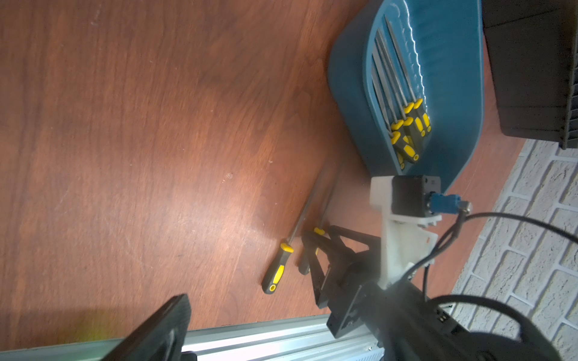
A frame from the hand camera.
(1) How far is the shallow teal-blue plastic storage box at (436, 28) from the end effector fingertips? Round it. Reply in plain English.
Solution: The separation between the fingertips and the shallow teal-blue plastic storage box measures 32 cm.
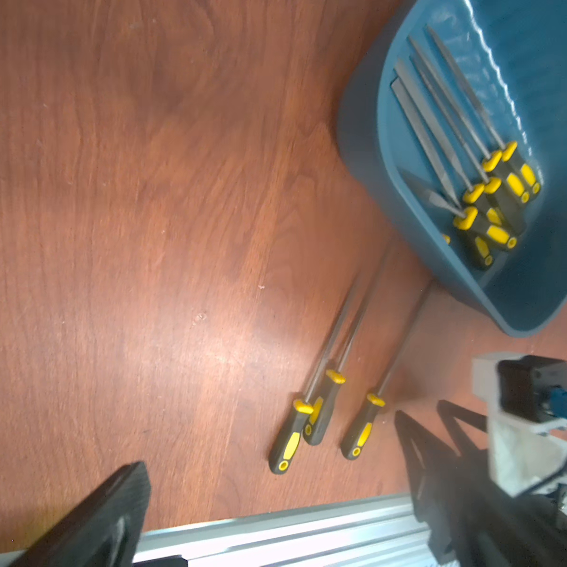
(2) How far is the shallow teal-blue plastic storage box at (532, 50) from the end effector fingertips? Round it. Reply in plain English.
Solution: The separation between the fingertips and the shallow teal-blue plastic storage box measures 30 cm.
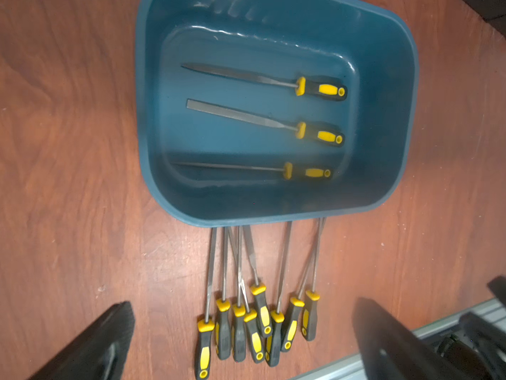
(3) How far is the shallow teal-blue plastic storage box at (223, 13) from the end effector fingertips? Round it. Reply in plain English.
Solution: The separation between the fingertips and the shallow teal-blue plastic storage box measures 20 cm.
